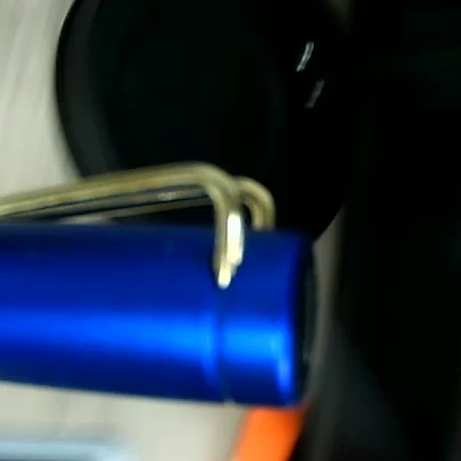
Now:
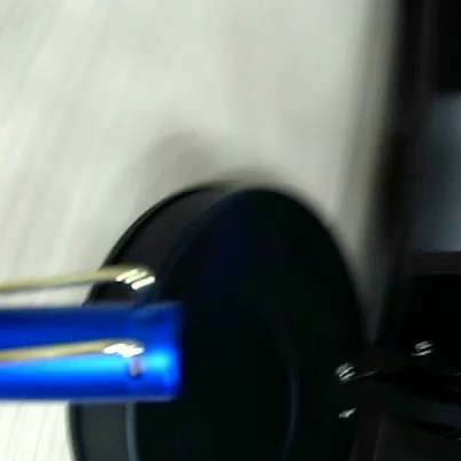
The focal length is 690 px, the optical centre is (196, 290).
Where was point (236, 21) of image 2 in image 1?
out of view
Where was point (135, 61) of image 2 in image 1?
out of view
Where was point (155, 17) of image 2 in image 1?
out of view
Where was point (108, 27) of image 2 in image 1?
out of view
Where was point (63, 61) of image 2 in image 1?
out of view
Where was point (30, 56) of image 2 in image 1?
out of view
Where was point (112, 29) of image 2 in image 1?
out of view
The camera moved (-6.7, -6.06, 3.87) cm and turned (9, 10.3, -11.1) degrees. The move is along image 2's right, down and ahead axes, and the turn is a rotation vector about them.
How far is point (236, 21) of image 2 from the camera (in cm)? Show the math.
In image 1: out of view, so can't triangulate
Estimated depth ≈ 20.7 cm
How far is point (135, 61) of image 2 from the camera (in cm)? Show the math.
In image 1: out of view, so can't triangulate
Estimated depth ≈ 17.5 cm
